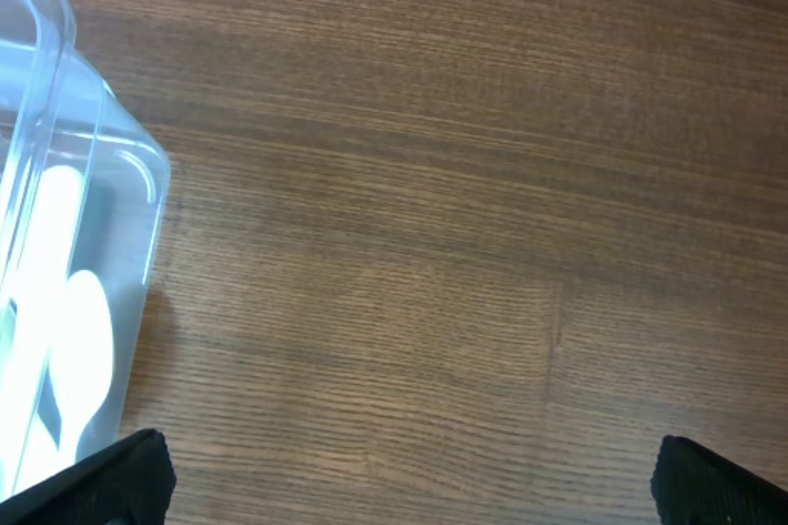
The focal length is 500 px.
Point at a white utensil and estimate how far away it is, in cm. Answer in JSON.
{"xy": [83, 343], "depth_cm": 19.8}
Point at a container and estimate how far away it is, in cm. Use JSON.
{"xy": [33, 131], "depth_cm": 13.1}
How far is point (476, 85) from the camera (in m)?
0.246
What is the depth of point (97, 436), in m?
0.209
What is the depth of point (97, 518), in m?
0.073
